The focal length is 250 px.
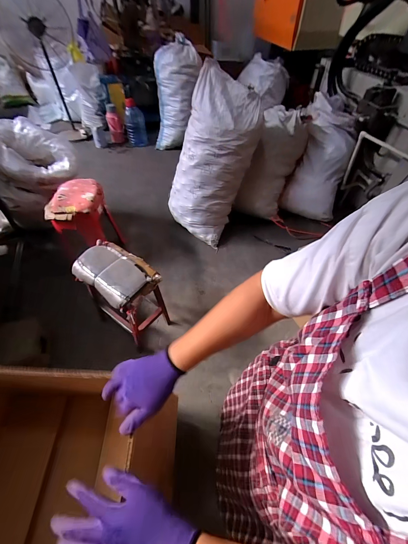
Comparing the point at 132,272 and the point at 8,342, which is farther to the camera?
the point at 8,342

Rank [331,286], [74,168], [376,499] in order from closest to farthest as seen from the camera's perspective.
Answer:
[376,499], [331,286], [74,168]

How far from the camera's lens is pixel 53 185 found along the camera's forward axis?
187.0 cm

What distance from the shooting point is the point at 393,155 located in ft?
5.519

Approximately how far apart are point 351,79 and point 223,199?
1.267 m

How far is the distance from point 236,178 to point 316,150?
2.138ft

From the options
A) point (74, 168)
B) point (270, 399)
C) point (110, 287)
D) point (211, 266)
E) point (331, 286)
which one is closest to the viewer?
point (331, 286)

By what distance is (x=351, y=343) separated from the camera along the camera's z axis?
23.9 centimetres

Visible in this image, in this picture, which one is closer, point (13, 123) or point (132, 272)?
point (132, 272)

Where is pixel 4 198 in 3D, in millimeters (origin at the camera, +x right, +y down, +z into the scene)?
(-1384, -512, 1750)

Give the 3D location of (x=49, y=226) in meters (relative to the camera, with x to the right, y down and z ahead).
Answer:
(-1.277, -0.375, 2.084)

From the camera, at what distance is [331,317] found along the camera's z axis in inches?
10.95

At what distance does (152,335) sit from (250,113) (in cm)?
143.7

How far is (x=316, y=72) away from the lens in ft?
6.471

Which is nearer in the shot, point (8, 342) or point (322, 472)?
point (322, 472)

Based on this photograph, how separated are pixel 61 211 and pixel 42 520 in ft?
4.591

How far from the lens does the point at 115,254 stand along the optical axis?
4.070ft

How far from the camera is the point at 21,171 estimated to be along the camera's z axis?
68.90 inches

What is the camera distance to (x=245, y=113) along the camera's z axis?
151.2 centimetres

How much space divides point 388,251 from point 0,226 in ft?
8.698

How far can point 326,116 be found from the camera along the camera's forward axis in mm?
1789

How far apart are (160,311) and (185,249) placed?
32.60 inches

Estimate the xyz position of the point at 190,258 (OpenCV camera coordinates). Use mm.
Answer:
(-100, -100, 1842)
